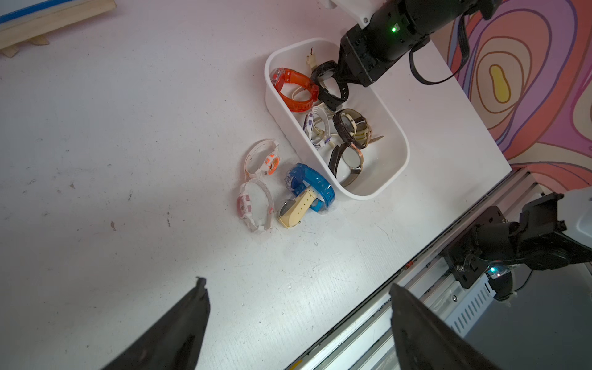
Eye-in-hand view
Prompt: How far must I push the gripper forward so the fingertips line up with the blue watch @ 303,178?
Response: Close to 19.1 centimetres.

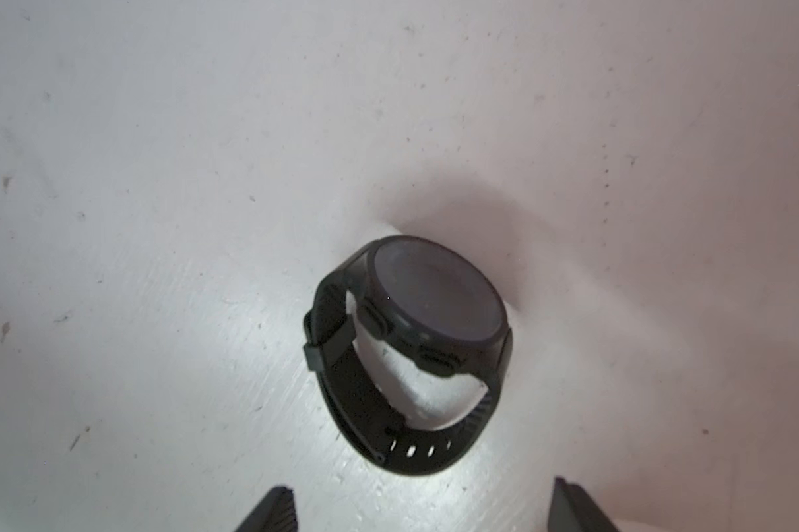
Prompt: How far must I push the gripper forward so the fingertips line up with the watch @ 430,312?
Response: Close to 3.5 centimetres.

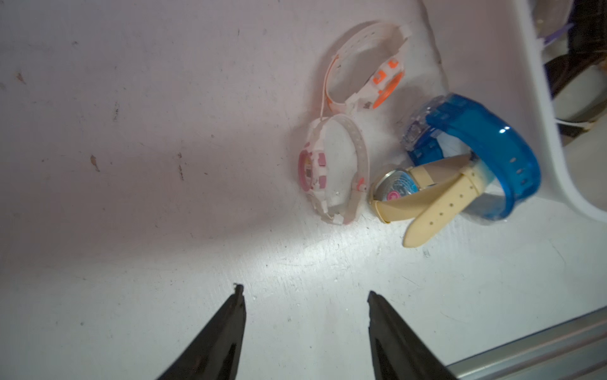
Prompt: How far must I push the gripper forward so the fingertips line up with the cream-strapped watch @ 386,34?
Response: Close to 11.7 centimetres.

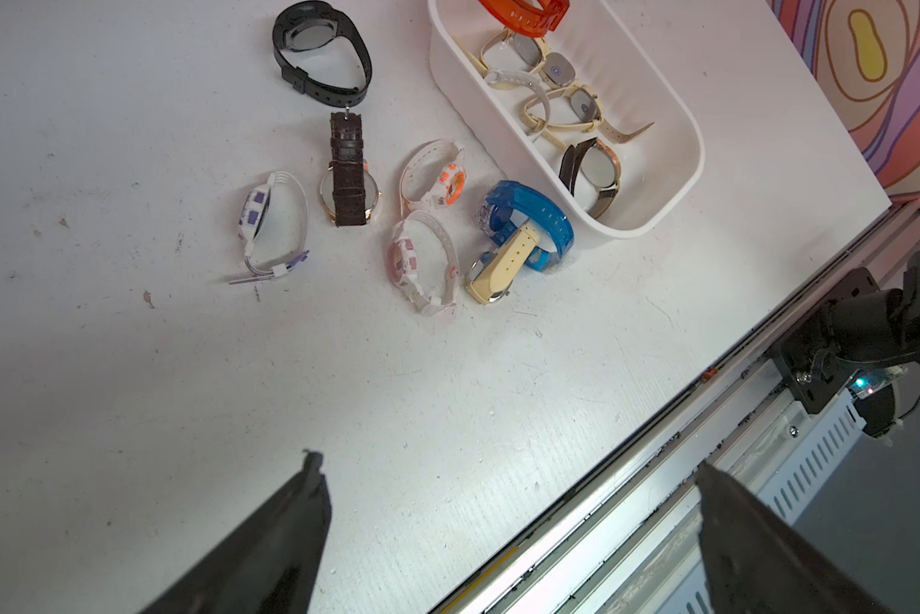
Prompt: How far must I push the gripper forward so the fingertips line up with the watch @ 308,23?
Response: Close to 26.8 centimetres.

